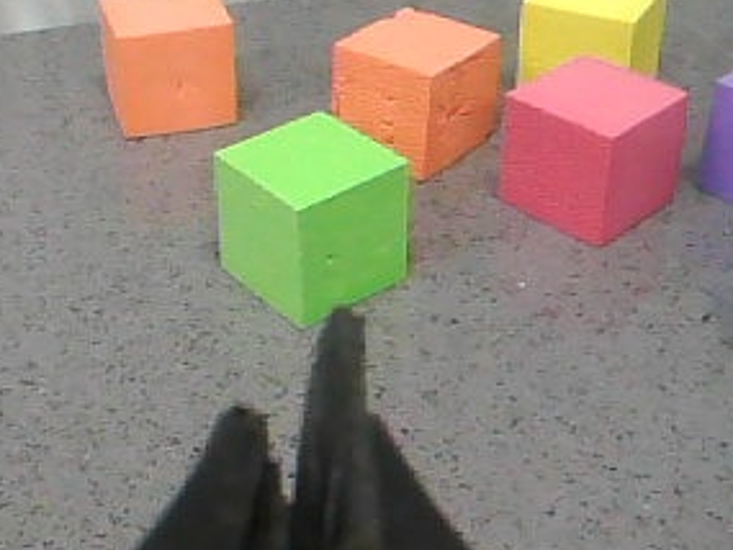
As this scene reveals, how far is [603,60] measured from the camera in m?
0.671

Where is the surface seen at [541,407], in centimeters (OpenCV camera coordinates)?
(6.8, 5.1, 49.7)

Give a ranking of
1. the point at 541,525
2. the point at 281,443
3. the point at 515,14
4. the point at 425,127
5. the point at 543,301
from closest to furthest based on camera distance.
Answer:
the point at 541,525 → the point at 281,443 → the point at 543,301 → the point at 425,127 → the point at 515,14

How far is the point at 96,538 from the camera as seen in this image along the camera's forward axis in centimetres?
44.0

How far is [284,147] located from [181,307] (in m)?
0.083

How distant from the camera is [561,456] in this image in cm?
47.5

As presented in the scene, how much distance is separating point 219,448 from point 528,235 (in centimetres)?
49.2

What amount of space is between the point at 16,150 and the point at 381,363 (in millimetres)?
260

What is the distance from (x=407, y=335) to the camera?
0.533m

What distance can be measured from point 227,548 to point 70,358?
440mm

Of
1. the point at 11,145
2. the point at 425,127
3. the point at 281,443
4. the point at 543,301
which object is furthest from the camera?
the point at 11,145

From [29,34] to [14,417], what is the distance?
360 millimetres

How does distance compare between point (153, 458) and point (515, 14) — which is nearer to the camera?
point (153, 458)

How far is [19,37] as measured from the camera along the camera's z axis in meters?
0.772

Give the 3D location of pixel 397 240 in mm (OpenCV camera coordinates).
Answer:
(13, -15, 549)

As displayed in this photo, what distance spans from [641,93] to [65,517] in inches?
12.60

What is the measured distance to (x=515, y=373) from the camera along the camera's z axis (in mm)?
513

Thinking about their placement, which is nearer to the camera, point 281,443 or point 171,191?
point 281,443

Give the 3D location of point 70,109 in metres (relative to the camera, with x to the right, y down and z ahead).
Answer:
(-0.166, -0.093, 0.697)

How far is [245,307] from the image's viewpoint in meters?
0.549

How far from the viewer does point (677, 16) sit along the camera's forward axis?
801 mm

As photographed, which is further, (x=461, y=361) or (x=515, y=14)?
(x=515, y=14)

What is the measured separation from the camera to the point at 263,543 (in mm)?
104
